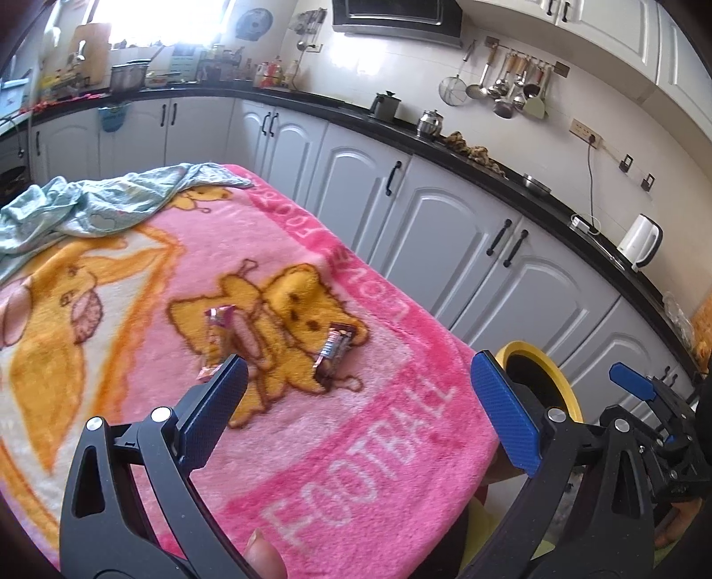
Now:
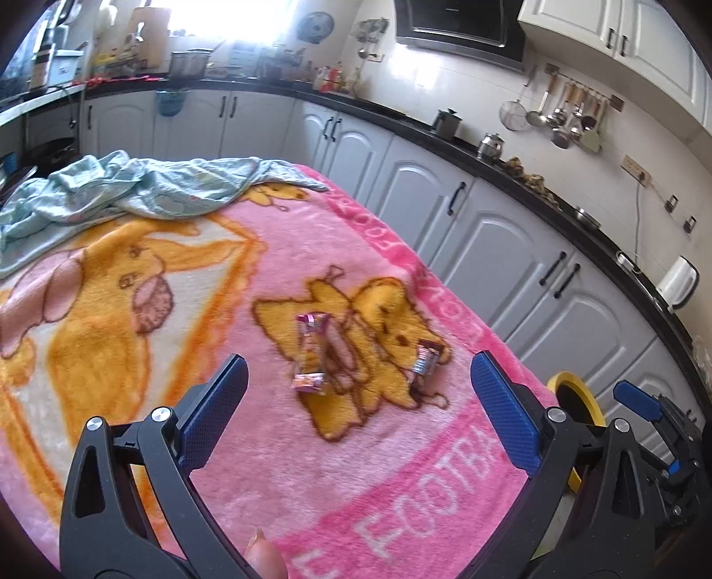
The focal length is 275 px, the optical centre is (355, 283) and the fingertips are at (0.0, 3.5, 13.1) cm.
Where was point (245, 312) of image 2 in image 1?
[161, 314]
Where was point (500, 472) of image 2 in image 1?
[430, 456]
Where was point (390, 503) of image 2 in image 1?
[297, 489]
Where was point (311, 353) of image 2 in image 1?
[213, 345]
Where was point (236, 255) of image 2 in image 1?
[157, 261]
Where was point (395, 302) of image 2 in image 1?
[307, 287]
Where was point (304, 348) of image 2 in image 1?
[208, 341]
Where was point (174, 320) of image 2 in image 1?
[102, 328]
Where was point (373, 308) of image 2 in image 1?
[281, 296]
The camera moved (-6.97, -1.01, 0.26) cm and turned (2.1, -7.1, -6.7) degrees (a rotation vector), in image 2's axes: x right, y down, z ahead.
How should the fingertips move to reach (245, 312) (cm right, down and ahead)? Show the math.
Same point in image 1: (161, 314)
Lens distortion: too large to triangulate
Estimated depth ≈ 26.1 cm
Right of the camera ≈ -11.2 cm
Down from the camera ≈ 3.0 cm
Offset = (right, down, depth) - fingertips = (-11.2, 3.0, 26.1) - (0.0, 3.5, 13.1) = (-11.2, -0.5, 13.0) cm
Is that point where the fingertips would close? no
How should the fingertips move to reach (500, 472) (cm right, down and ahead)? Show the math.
Same point in image 1: (430, 456)
Lens distortion: too large to triangulate
Estimated depth ≈ 19.9 cm
Right of the camera ≈ 14.6 cm
Down from the camera ≈ 19.1 cm
Offset = (right, down, depth) - fingertips = (14.6, 19.1, 19.9) - (0.0, 3.5, 13.1) = (14.6, 15.6, 6.8) cm
Is that point where the fingertips would close? no
